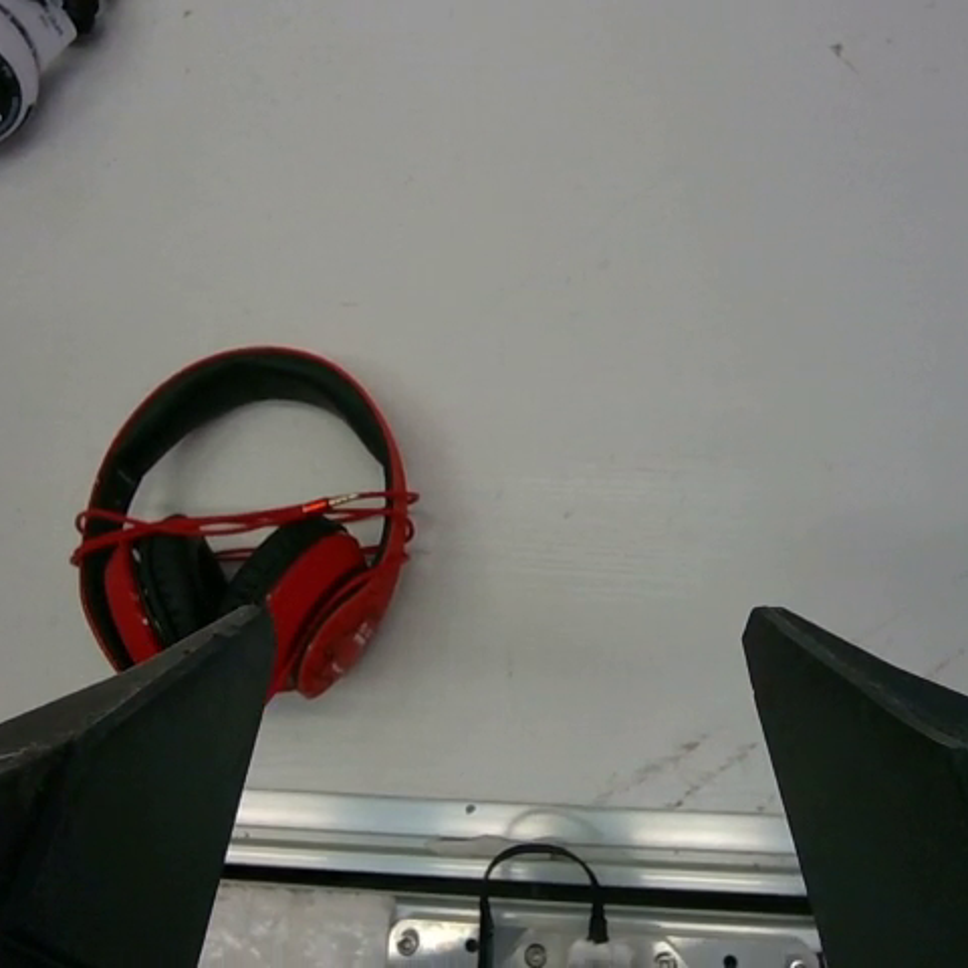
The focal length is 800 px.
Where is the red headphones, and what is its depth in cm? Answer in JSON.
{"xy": [152, 583], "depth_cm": 34.4}
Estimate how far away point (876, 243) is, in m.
0.448
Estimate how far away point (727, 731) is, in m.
0.391
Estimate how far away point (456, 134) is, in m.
0.488
